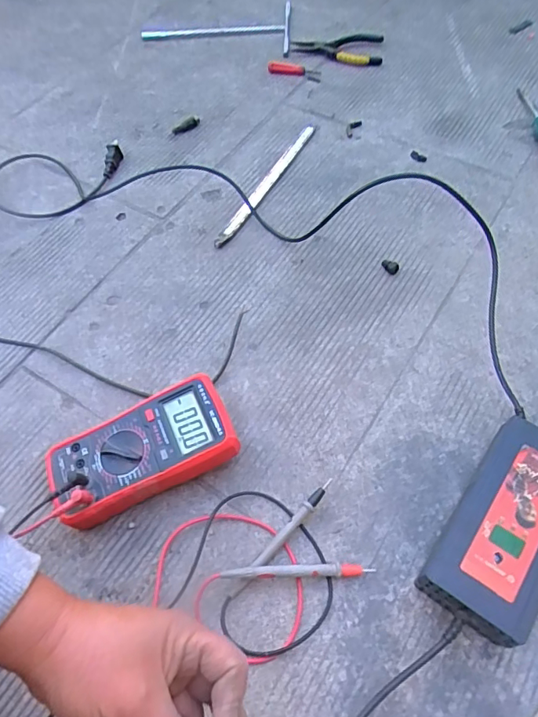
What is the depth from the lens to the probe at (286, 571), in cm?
44.6
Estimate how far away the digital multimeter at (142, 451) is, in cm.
49.5
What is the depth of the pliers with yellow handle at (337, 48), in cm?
89.6
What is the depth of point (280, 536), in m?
0.456
